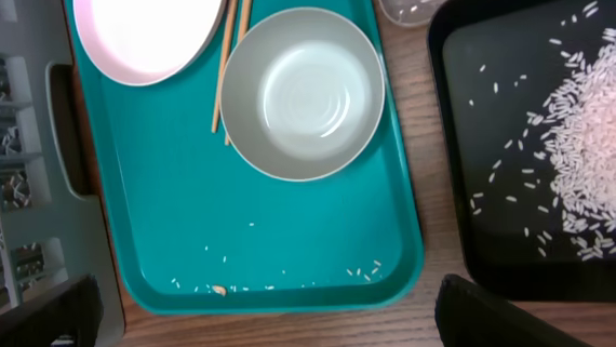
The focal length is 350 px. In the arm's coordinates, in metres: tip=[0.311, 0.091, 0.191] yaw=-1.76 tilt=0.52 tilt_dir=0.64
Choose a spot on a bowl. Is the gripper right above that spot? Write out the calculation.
Bowl: at (305, 80)
Spot straight below the gripper: (366, 189)
Error right in the picture ≈ -0.050 m
Error up in the picture ≈ 0.086 m
Picture right, in the arm's axes = (cos(yaw), sin(yaw)) = (cos(-1.76), sin(-1.76)) = (-0.188, -0.982)
Picture up, in the arm's axes = (-sin(yaw), cos(yaw)) = (0.982, -0.188)
Move = error right × picture right + error up × picture up = -0.050 × (-0.188, -0.982) + 0.086 × (0.982, -0.188) = (0.094, 0.033) m
Target = tip + move = (0.311, 0.091) + (0.094, 0.033) = (0.405, 0.124) m
Length of the move = √(0.094² + 0.033²) = 0.100 m
Lined up (within 0.02 m)? 0.100 ≥ 0.02, so no
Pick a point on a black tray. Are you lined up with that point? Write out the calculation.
Black tray: at (516, 9)
Spot straight below the gripper: (366, 189)
Error right in the picture ≈ 0.091 m
Error up in the picture ≈ 0.125 m
Picture right, in the arm's axes = (cos(yaw), sin(yaw)) = (cos(-1.76), sin(-1.76)) = (-0.188, -0.982)
Picture up, in the arm's axes = (-sin(yaw), cos(yaw)) = (0.982, -0.188)
Move = error right × picture right + error up × picture up = 0.091 × (-0.188, -0.982) + 0.125 × (0.982, -0.188) = (0.106, -0.113) m
Target = tip + move = (0.311, 0.091) + (0.106, -0.113) = (0.417, -0.022) m
Length of the move = √(0.106² + (-0.113)²) = 0.155 m
Lined up (within 0.02 m)? 0.155 ≥ 0.02, so no
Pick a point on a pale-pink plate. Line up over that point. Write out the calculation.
Pale-pink plate: at (148, 13)
Spot straight below the gripper: (366, 189)
Error right in the picture ≈ -0.216 m
Error up in the picture ≈ 0.162 m
Picture right, in the arm's axes = (cos(yaw), sin(yaw)) = (cos(-1.76), sin(-1.76)) = (-0.188, -0.982)
Picture up, in the arm's axes = (-sin(yaw), cos(yaw)) = (0.982, -0.188)
Move = error right × picture right + error up × picture up = -0.216 × (-0.188, -0.982) + 0.162 × (0.982, -0.188) = (0.200, 0.182) m
Target = tip + move = (0.311, 0.091) + (0.200, 0.182) = (0.511, 0.273) m
Length of the move = √(0.200² + 0.182²) = 0.270 m
Lined up already (within 0.02 m)? 0.270 ≥ 0.02, so no
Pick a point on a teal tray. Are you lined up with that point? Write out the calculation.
Teal tray: at (218, 225)
Spot straight below the gripper: (366, 189)
Error right in the picture ≈ -0.134 m
Error up in the picture ≈ -0.043 m
Picture right, in the arm's axes = (cos(yaw), sin(yaw)) = (cos(-1.76), sin(-1.76)) = (-0.188, -0.982)
Picture up, in the arm's axes = (-sin(yaw), cos(yaw)) = (0.982, -0.188)
Move = error right × picture right + error up × picture up = -0.134 × (-0.188, -0.982) + (-0.043) × (0.982, -0.188) = (-0.017, 0.140) m
Target = tip + move = (0.311, 0.091) + (-0.017, 0.140) = (0.294, 0.231) m
Length of the move = √((-0.017)² + 0.140²) = 0.141 m
Lined up (within 0.02 m)? 0.141 ≥ 0.02, so no
